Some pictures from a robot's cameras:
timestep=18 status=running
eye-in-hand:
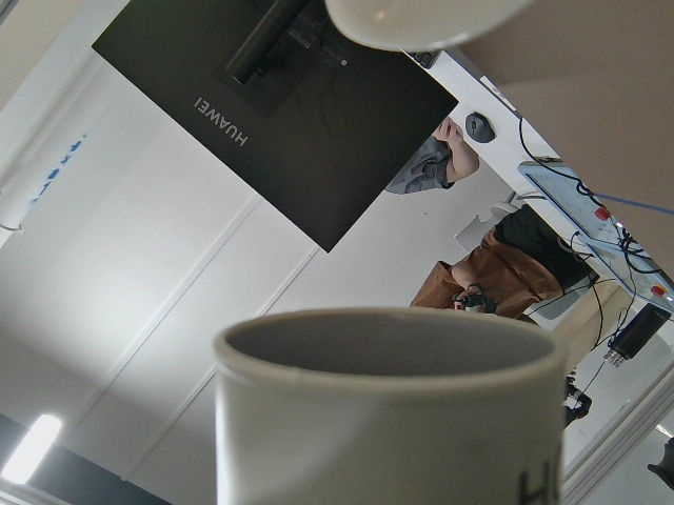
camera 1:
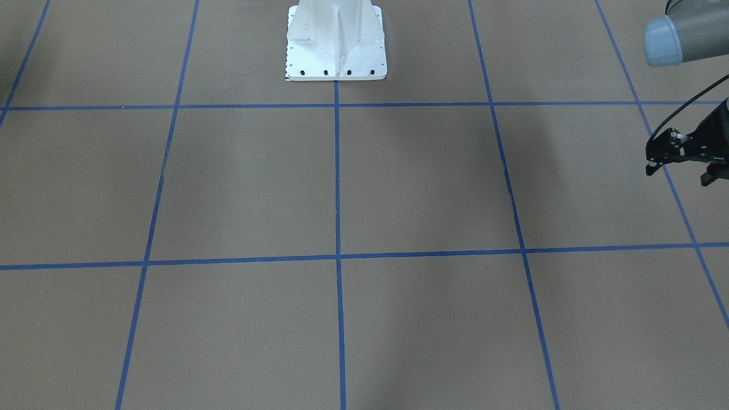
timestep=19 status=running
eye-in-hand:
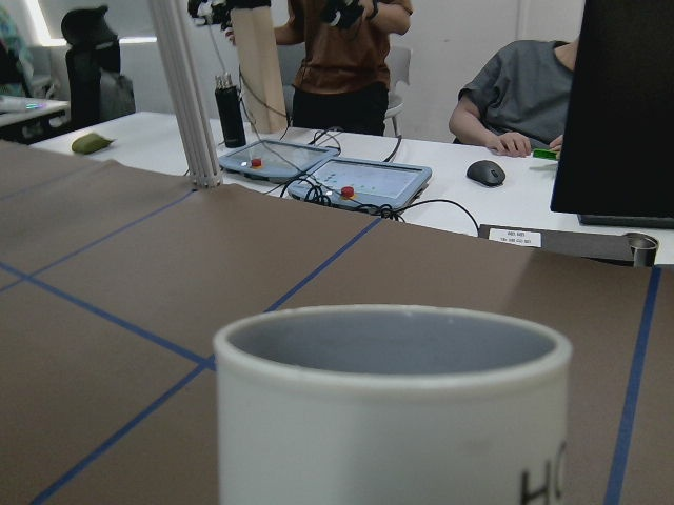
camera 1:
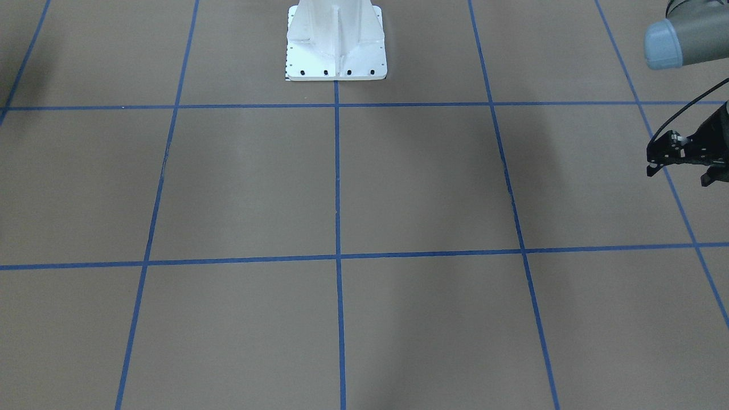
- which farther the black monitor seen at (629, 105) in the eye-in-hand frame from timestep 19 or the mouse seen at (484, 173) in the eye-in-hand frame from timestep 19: mouse
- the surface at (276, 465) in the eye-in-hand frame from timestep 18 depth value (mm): 95
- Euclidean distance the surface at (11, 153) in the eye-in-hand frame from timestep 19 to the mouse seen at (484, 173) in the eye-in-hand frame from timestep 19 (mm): 1286
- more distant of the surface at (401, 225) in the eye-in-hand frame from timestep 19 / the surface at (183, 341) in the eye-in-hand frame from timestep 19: surface at (401, 225) in the eye-in-hand frame from timestep 19
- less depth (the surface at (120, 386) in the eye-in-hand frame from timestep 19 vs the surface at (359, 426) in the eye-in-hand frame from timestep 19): surface at (359, 426) in the eye-in-hand frame from timestep 19
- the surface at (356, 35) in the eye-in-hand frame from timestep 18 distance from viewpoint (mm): 129
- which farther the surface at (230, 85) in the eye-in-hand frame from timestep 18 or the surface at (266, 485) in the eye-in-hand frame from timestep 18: surface at (230, 85) in the eye-in-hand frame from timestep 18
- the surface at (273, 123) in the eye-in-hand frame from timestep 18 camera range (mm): 782
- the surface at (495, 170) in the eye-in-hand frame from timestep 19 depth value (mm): 1162
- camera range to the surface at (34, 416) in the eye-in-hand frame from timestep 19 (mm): 496
